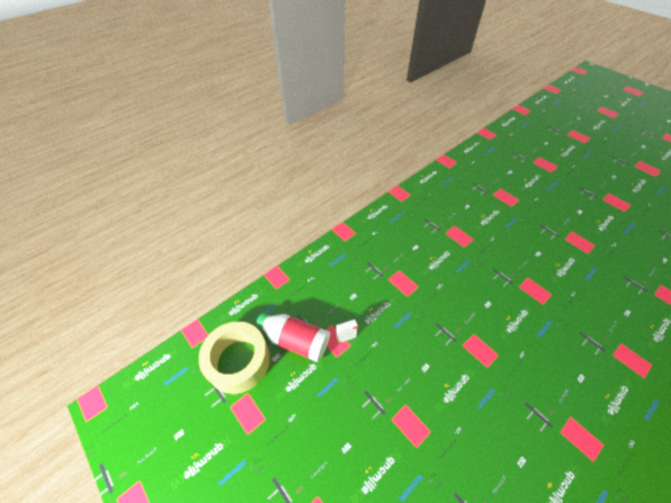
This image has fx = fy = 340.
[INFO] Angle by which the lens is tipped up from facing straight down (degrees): 36°
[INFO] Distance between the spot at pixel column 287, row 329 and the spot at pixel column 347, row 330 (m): 0.11 m
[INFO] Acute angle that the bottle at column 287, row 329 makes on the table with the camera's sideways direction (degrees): 23°
